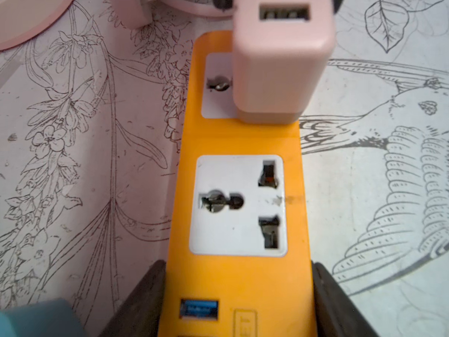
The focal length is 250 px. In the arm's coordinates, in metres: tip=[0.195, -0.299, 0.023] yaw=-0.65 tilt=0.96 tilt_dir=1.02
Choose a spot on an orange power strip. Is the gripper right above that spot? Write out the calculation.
Orange power strip: at (239, 310)
Spot straight below the gripper: (239, 275)
Gap right in the image ≈ 0.002 m
Gap up in the image ≈ -0.010 m
Image right, in the arm's axes = (cos(yaw), sin(yaw)) = (cos(-0.65), sin(-0.65)) = (0.796, -0.605)
Image up, in the arm's axes = (-sin(yaw), cos(yaw)) = (0.605, 0.796)
Move = gap right · image right + gap up · image up = 0.002 · (0.796, -0.605) + (-0.010) · (0.605, 0.796) = (-0.004, -0.009) m
New position = tip + move = (0.195, -0.299) + (-0.004, -0.009) = (0.191, -0.308) m
Length of the move = √((-0.004)² + (-0.009)²) = 0.010 m
Lined up (within 0.02 m)? 0.010 < 0.02, so yes
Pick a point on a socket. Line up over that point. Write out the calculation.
Socket: at (239, 208)
Spot straight below the gripper: (239, 275)
Gap right in the image ≈ 0.003 m
Gap up in the image ≈ 0.019 m
Image right, in the arm's axes = (cos(yaw), sin(yaw)) = (cos(-0.65), sin(-0.65)) = (0.796, -0.605)
Image up, in the arm's axes = (-sin(yaw), cos(yaw)) = (0.605, 0.796)
Move = gap right · image right + gap up · image up = 0.003 · (0.796, -0.605) + 0.019 · (0.605, 0.796) = (0.014, 0.013) m
New position = tip + move = (0.195, -0.299) + (0.014, 0.013) = (0.209, -0.286) m
Length of the move = √(0.014² + 0.013²) = 0.019 m
Lined up before the move (within 0.02 m)? 0.019 < 0.02, so yes
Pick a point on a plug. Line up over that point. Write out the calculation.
Plug: at (284, 24)
Spot straight below the gripper: (239, 275)
Gap right in the image ≈ 0.020 m
Gap up in the image ≈ 0.051 m
Image right, in the arm's axes = (cos(yaw), sin(yaw)) = (cos(-0.65), sin(-0.65)) = (0.796, -0.605)
Image up, in the arm's axes = (-sin(yaw), cos(yaw)) = (0.605, 0.796)
Move = gap right · image right + gap up · image up = 0.020 · (0.796, -0.605) + 0.051 · (0.605, 0.796) = (0.047, 0.028) m
New position = tip + move = (0.195, -0.299) + (0.047, 0.028) = (0.242, -0.271) m
Length of the move = √(0.047² + 0.028²) = 0.055 m
Lined up before the move (within 0.02 m)? 0.055 ≥ 0.02, so no
